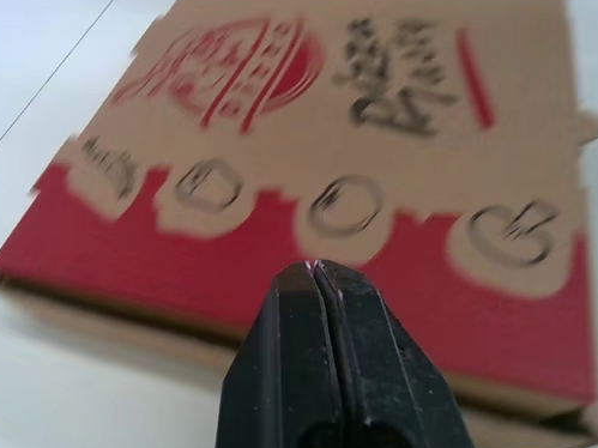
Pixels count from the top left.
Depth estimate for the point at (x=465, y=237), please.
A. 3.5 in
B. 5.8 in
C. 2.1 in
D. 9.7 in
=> B. 5.8 in
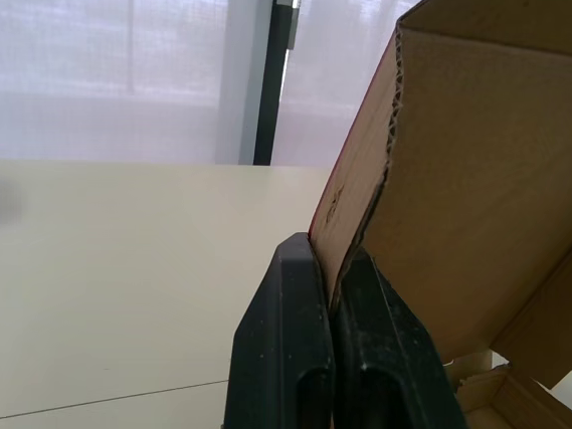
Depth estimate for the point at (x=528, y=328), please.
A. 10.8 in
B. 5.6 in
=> A. 10.8 in
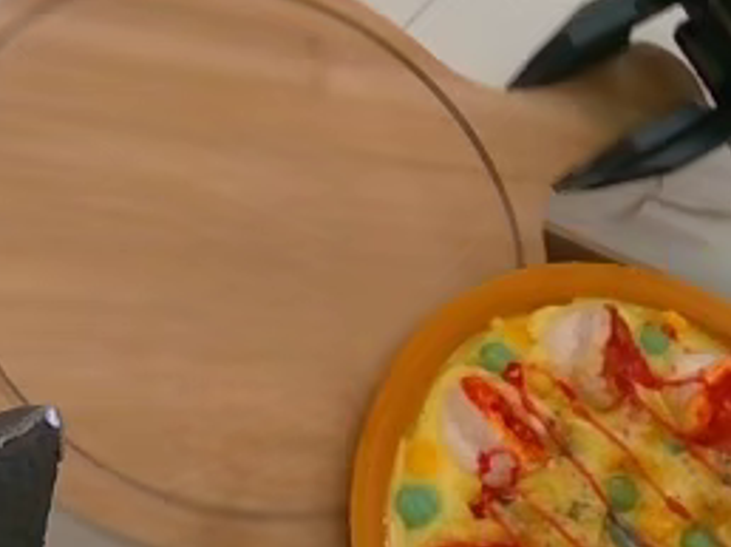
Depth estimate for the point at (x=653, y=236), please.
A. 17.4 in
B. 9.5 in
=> A. 17.4 in
